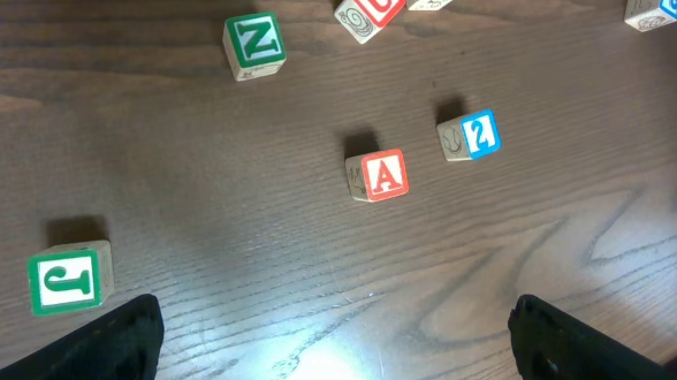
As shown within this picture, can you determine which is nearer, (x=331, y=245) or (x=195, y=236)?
(x=195, y=236)

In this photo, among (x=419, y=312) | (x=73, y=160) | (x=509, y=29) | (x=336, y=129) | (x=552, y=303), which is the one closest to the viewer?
(x=73, y=160)

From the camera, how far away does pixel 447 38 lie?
0.959ft

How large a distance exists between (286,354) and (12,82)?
0.229 metres

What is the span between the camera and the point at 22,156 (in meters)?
0.200

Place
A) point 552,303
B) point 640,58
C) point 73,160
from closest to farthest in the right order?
1. point 73,160
2. point 552,303
3. point 640,58

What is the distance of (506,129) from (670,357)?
1.046 feet

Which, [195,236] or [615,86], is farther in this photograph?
[615,86]

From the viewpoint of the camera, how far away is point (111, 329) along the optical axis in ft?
0.253

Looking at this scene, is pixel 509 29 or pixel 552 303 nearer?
pixel 509 29

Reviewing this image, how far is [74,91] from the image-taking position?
20.8 centimetres

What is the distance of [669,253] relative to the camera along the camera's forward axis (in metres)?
0.394

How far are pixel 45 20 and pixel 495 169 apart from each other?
32.3 cm

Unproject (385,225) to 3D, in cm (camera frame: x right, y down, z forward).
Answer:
(3.4, 2.6, 27.9)

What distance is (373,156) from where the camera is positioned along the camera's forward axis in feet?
0.790

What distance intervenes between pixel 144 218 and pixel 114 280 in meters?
0.040

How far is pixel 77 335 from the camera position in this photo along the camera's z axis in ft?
0.235

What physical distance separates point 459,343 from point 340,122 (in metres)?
0.202

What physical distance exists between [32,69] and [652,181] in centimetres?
52.5

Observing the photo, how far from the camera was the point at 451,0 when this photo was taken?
0.293 metres

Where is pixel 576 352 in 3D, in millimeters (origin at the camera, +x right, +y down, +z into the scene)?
(43, 30, 69)

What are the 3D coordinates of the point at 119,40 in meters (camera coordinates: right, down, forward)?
(-0.129, -0.088, 0.215)

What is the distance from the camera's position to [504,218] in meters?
0.317
